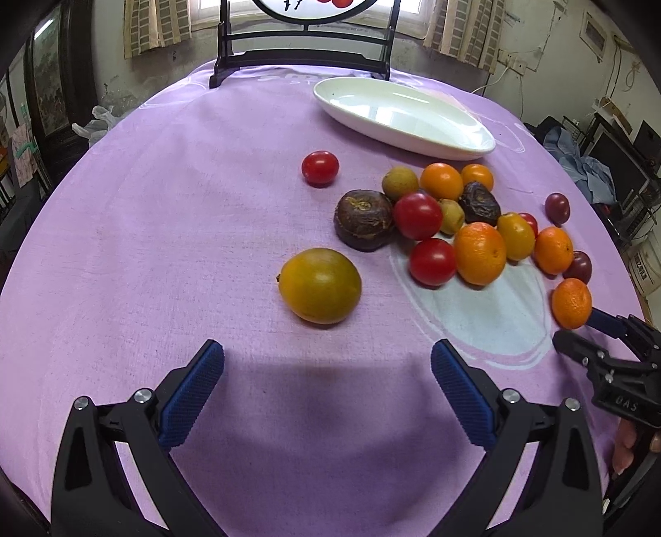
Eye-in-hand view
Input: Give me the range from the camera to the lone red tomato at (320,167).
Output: 19 centimetres
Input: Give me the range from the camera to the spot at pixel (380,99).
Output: 34 centimetres
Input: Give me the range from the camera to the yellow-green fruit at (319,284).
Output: 11 centimetres
